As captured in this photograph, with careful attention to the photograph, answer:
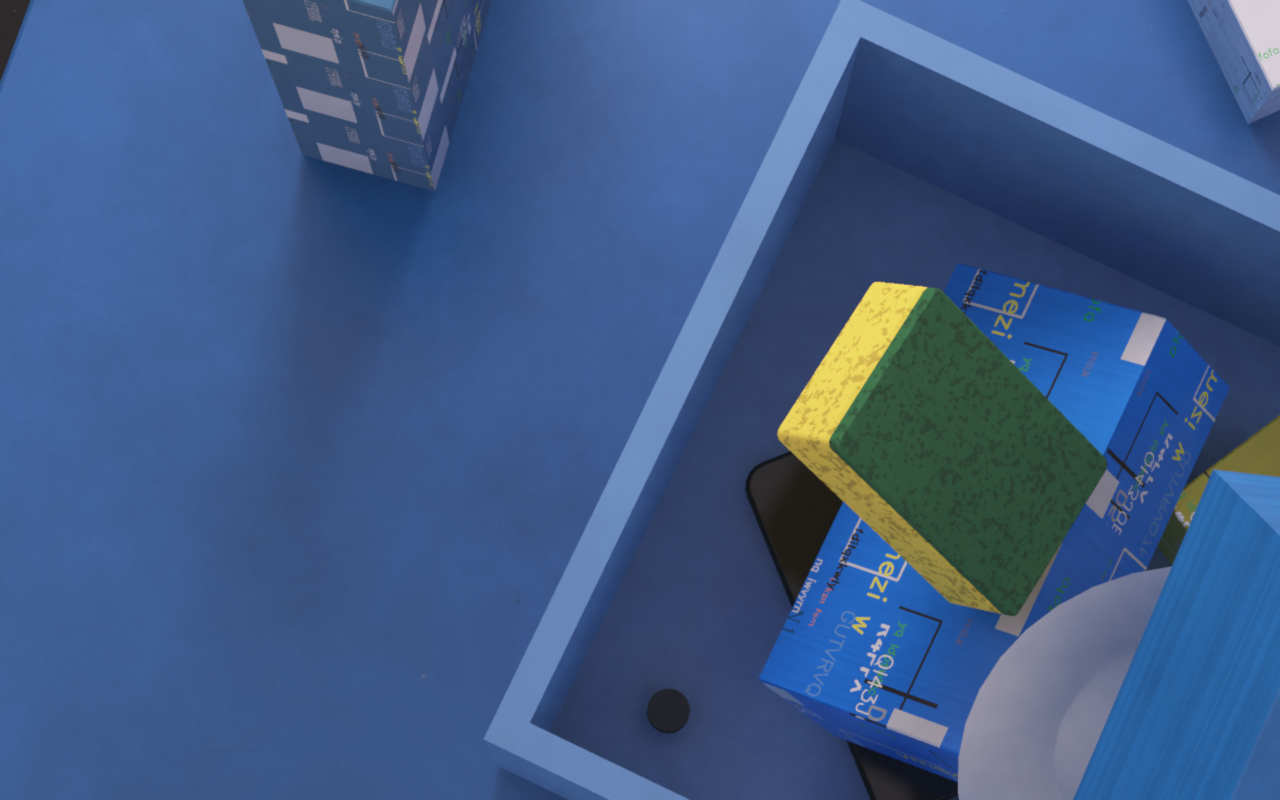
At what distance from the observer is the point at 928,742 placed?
4.483 feet

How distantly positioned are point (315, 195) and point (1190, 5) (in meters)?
0.366

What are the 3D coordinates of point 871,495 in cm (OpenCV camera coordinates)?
(8.1, 3.4, 131.5)

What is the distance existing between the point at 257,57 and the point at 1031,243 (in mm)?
324

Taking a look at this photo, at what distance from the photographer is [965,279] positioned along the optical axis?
4.739 feet

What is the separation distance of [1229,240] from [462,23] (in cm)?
30.7

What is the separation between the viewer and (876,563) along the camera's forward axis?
141.1cm

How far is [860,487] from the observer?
1314 mm

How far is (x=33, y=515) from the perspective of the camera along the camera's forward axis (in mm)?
1502

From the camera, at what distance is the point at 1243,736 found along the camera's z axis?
1214mm

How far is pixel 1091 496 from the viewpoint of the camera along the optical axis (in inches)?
54.33

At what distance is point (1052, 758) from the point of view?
1.369 meters

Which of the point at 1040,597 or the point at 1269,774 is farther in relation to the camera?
the point at 1040,597

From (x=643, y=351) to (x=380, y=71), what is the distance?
0.225 meters

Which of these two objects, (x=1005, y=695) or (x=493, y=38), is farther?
(x=493, y=38)

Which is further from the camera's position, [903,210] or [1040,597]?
[903,210]

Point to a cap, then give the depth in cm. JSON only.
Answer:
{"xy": [668, 710], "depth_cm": 147.4}

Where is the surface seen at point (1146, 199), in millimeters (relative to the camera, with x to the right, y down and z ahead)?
(188, -74, 1391)
